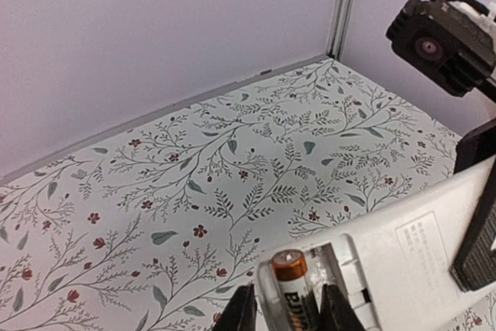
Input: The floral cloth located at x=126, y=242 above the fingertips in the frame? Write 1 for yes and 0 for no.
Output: 1.
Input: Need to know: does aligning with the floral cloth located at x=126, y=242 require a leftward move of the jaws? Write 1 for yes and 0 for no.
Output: 1
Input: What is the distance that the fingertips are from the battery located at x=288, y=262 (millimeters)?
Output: 21 millimeters.
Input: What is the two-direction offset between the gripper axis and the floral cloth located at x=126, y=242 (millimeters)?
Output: 191 millimeters left, then 164 millimeters down.
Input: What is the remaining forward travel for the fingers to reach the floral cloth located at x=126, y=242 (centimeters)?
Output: 18.2 centimeters.
